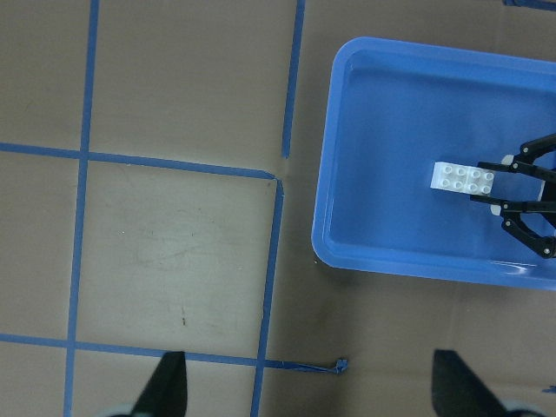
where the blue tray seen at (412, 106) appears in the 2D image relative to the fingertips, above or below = above
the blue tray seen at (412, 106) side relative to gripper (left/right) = right
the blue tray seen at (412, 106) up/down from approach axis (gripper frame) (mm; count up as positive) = 148
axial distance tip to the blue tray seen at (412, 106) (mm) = 347
